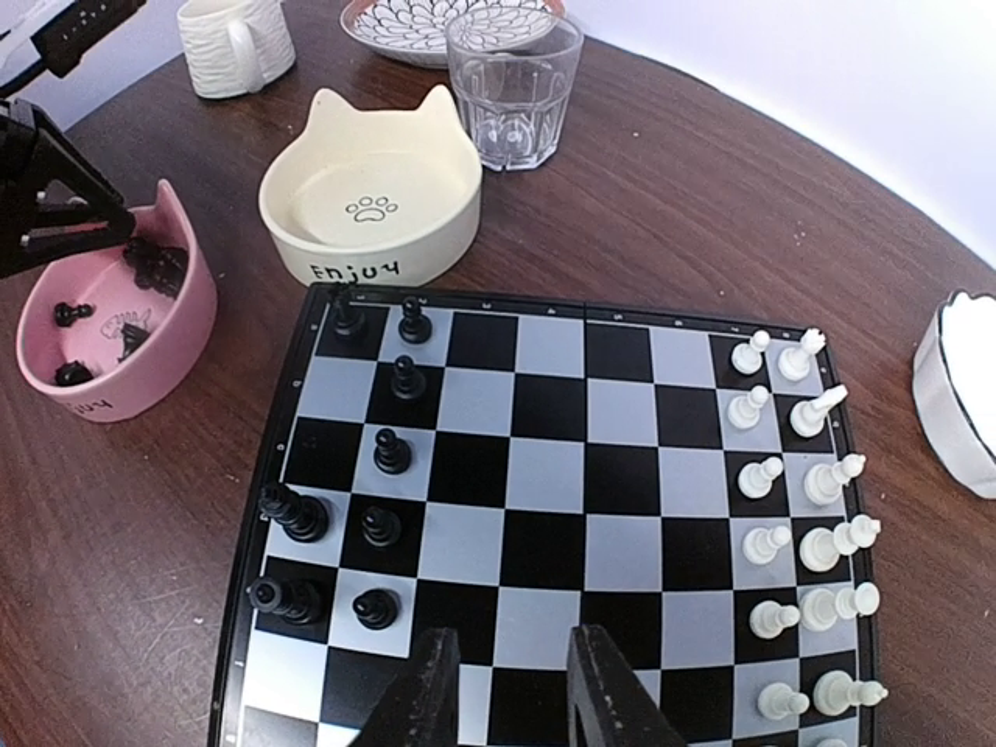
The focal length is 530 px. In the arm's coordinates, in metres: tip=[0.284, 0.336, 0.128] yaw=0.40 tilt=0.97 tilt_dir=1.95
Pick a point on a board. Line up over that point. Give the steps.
Board: pixel (547, 469)
Going straight down, the gripper lands at: (507, 658)
Offset right in the image ~ 0.018 m
Offset up in the image ~ 0.076 m
Image right, in the arm's axes = (cos(yaw), sin(yaw)) = (cos(0.40), sin(0.40)) = (0.921, 0.389)
Image up, in the arm's axes = (-sin(yaw), cos(yaw)) = (-0.389, 0.921)
Move = offset right * image right + offset up * image up = 0.018 * (0.921, 0.389) + 0.076 * (-0.389, 0.921) = (-0.013, 0.077) m
New position = tip + move = (0.284, 0.336) + (-0.013, 0.077) = (0.271, 0.413) m
Distance to move = sqrt((-0.013)**2 + 0.077**2) = 0.078 m
Lined up before the move (within 0.02 m)? 0.078 >= 0.02, so no
